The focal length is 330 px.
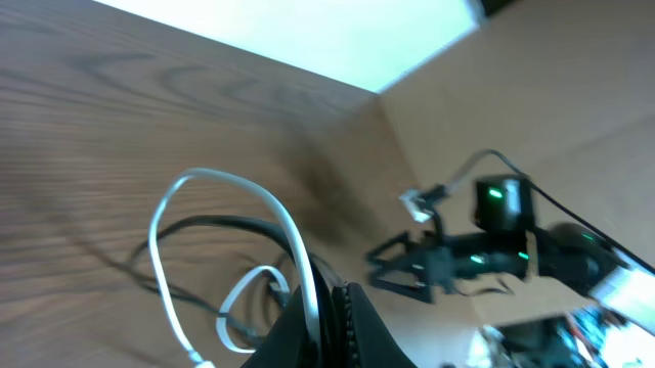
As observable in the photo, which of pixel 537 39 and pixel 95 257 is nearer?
pixel 95 257

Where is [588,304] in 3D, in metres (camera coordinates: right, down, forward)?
(0.689, 0.319, 0.875)

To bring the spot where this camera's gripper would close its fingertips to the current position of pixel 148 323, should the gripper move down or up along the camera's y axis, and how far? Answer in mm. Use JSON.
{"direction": "down", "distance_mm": 98}

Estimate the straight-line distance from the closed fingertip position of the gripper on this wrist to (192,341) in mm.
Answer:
305

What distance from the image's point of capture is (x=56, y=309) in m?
0.264

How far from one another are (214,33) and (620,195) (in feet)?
3.227

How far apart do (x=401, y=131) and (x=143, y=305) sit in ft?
3.063

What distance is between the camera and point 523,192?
0.397 m

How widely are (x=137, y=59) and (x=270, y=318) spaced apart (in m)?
0.372

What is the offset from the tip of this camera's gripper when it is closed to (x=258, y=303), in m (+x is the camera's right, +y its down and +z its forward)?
(-0.089, 0.115, 0.321)

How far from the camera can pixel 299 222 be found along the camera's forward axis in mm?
544

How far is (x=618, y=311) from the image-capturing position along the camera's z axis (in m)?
0.362

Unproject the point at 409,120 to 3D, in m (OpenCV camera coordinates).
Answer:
(0.259, -0.208, 1.079)

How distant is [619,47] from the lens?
78.0cm

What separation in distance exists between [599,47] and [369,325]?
1.040 m

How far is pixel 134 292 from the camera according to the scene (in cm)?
31.2

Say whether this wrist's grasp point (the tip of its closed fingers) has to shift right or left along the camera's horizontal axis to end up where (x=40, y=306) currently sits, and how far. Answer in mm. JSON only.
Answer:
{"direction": "left", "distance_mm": 225}

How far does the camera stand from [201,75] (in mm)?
502

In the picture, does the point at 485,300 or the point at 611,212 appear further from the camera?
the point at 485,300

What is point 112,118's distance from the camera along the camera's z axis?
365 millimetres

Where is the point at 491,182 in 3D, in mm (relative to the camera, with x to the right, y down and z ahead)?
(202, -2, 413)

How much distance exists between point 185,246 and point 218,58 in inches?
13.07

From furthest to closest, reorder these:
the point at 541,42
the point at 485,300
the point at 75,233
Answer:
the point at 485,300
the point at 541,42
the point at 75,233

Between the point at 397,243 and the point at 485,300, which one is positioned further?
the point at 485,300

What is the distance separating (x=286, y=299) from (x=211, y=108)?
0.294 meters

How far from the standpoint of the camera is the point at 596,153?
2.706ft

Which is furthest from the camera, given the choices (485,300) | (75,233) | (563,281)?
(485,300)
